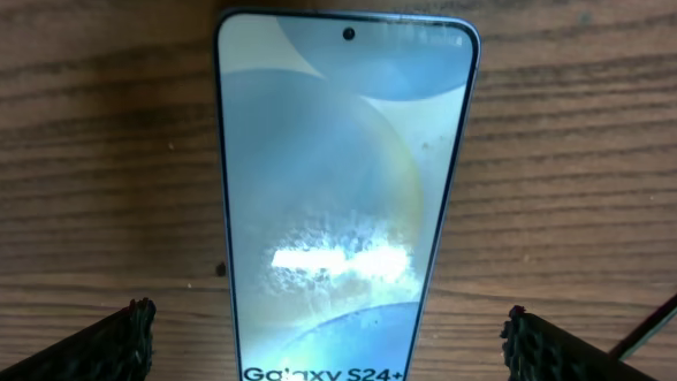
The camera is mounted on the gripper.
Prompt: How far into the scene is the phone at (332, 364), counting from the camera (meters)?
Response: 0.158

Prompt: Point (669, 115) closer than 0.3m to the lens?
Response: yes

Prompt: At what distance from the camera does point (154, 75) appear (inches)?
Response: 4.4

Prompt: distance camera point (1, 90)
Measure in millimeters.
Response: 111

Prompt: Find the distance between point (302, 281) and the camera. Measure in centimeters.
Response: 13.7

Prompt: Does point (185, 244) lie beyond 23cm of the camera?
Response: no

